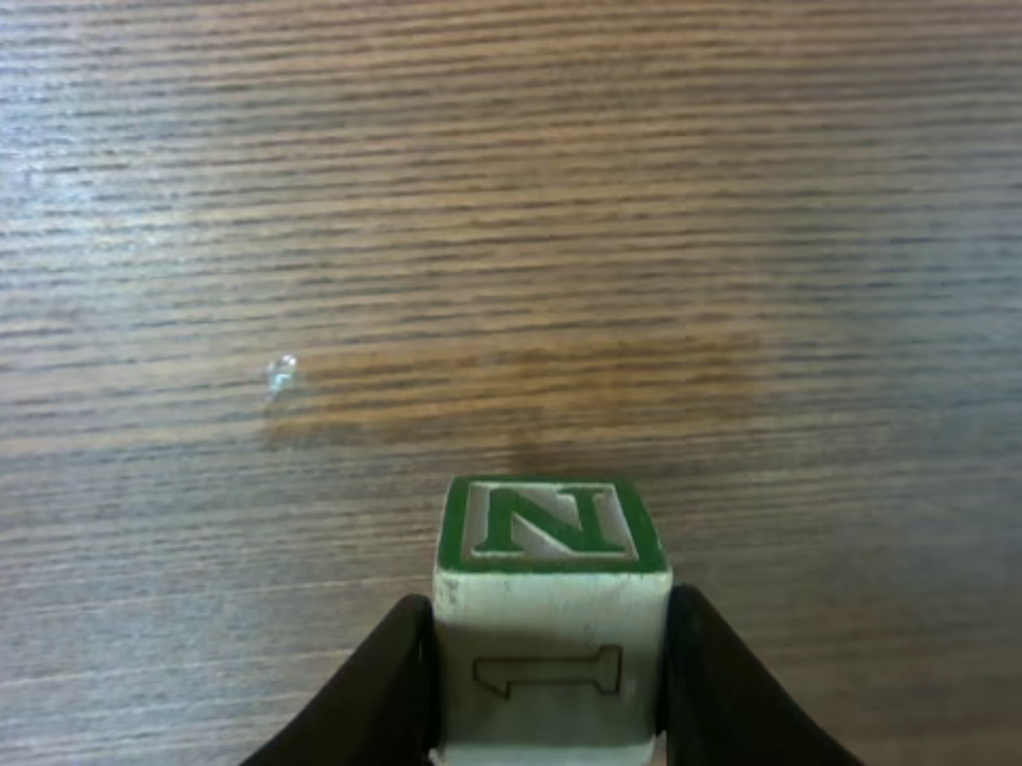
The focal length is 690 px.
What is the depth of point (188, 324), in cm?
12.1
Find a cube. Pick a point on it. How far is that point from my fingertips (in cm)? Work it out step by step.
Where the fingertips would meet: at (545, 629), depth ≈ 9.5 cm
Cube: at (552, 588), depth ≈ 8.6 cm
Forward = object depth - fingertip depth = 8.6 - 9.5 = -0.9 cm
Right of the fingertips ≈ 0.1 cm
Down from the fingertips ≈ -0.8 cm
Distance = sqrt(forward^2 + right^2 + down^2) = sqrt((-0.9)^2 + 0.1^2 + (-0.8)^2) = 1.2 cm
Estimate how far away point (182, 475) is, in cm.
12.7
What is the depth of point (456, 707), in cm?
8.8
